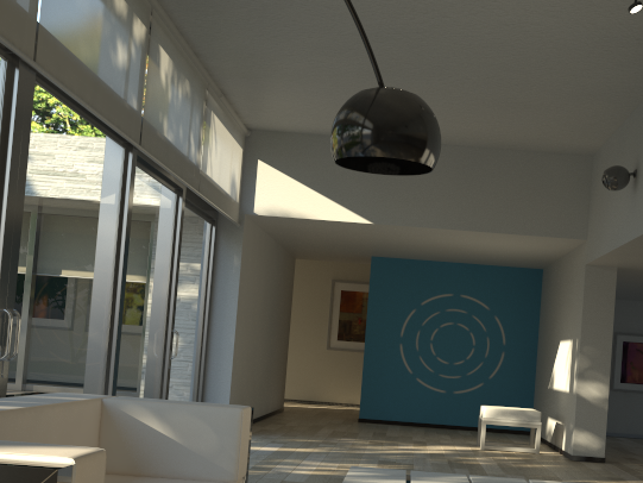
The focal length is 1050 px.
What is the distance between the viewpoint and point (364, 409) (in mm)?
13757

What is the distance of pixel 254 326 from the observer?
11837 mm

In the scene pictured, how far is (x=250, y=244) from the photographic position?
11124mm

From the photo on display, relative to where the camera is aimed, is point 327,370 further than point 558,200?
Yes

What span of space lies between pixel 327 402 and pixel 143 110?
11.0 metres

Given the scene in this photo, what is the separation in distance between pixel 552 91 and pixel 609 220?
1.62 meters

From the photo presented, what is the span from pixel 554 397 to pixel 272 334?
3.71m

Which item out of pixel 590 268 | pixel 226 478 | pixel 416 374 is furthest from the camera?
pixel 416 374

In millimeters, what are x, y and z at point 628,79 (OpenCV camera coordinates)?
(2249, -1192, 7666)

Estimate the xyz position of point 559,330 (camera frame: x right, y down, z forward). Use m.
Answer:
(2.71, 1.00, 11.80)

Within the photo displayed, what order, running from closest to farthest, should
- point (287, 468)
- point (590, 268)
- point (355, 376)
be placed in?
point (287, 468)
point (590, 268)
point (355, 376)

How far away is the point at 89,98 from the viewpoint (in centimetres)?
579

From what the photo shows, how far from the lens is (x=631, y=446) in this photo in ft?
41.8

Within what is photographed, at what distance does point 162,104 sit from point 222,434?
3.82 meters

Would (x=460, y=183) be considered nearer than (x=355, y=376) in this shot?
Yes

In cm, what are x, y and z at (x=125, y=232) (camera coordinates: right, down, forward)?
(-122, -5, 673)

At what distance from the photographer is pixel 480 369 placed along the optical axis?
13684 mm

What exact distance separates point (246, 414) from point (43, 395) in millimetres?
747

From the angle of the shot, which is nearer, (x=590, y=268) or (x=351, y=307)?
(x=590, y=268)

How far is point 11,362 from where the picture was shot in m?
5.07

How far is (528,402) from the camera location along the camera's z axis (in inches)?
535

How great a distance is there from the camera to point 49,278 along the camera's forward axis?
5.53m

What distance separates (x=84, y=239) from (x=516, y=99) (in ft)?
13.1
